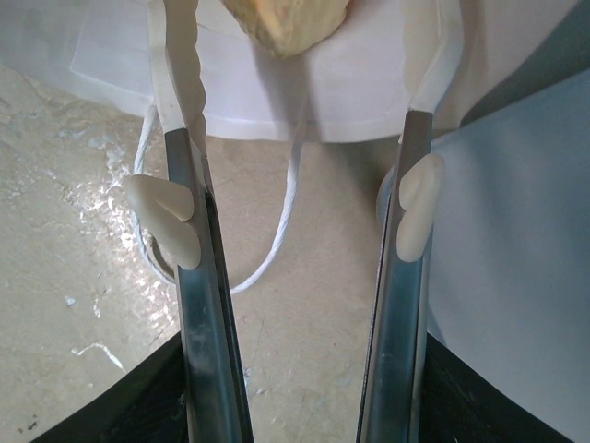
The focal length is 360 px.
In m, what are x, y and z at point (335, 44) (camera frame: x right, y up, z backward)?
(0.020, 0.089, -0.184)

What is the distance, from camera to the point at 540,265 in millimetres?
200

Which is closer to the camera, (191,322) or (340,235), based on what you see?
(191,322)

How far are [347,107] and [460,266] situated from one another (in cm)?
10.7

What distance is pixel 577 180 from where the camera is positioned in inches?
7.79

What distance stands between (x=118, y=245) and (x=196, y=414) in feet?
0.499

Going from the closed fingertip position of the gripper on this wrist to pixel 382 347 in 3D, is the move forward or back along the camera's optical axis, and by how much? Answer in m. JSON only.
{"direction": "back", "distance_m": 0.024}

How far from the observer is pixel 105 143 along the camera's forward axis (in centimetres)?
19.6

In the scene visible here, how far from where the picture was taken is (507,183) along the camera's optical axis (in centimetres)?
19.7

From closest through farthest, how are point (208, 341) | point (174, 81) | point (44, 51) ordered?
point (208, 341) → point (174, 81) → point (44, 51)

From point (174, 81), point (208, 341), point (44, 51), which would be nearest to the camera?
point (208, 341)

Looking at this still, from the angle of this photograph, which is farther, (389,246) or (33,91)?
(33,91)

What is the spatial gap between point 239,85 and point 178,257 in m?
0.138

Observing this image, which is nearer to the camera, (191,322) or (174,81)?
(191,322)

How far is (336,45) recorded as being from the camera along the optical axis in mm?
184

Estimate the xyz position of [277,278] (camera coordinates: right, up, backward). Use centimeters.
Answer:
(-1.0, -3.3, -20.0)

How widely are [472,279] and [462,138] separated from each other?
0.078m

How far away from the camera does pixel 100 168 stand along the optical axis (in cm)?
19.7

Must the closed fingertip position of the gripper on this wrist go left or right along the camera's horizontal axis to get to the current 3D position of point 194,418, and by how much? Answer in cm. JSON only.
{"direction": "left", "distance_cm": 2.2}

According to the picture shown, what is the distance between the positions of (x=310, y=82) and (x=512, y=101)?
0.363 ft

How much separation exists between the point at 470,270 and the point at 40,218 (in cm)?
24.0

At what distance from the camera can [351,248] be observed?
0.200m

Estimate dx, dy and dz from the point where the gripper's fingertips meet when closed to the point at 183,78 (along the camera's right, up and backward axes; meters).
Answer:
(-0.032, 0.071, -0.003)

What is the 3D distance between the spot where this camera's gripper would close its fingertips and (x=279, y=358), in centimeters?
11.7

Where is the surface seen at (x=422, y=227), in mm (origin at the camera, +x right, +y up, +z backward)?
(27, -2, -76)

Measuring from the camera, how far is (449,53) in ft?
0.319

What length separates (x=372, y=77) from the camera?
7.30 inches
